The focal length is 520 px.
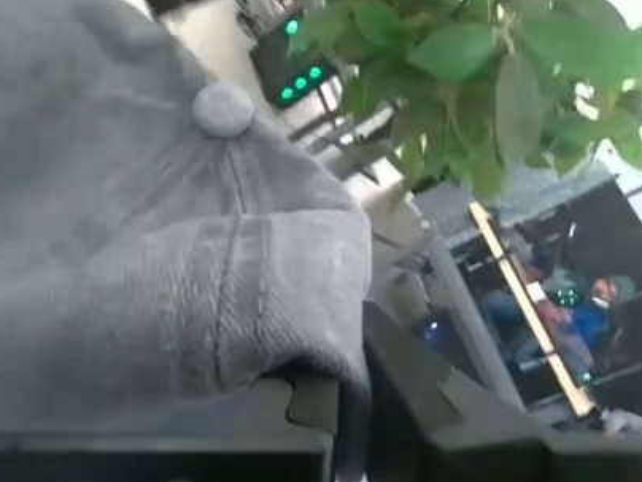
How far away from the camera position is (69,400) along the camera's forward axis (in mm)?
95

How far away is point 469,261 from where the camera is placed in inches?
130.66

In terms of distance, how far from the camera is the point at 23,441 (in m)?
0.034

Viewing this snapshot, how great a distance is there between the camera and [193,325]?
0.089m

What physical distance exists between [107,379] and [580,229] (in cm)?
389.6

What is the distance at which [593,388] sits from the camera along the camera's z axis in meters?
3.319

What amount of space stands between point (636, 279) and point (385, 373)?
3.890m

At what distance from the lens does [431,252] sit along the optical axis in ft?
10.857

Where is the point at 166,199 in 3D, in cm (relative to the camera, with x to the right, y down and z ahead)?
(-4.1, -1.1, 13.3)

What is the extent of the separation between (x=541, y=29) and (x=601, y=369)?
143.21 inches

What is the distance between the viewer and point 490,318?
10.652 feet

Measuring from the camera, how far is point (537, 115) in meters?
0.224

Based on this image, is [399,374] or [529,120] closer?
[399,374]

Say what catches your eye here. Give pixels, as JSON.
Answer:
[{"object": "top button", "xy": [221, 110]}]

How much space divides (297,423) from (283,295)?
3.2cm

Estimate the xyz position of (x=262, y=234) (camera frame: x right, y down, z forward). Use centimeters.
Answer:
(-1.2, -0.1, 10.1)

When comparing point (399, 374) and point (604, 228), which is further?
point (604, 228)

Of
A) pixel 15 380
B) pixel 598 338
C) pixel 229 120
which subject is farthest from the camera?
pixel 598 338
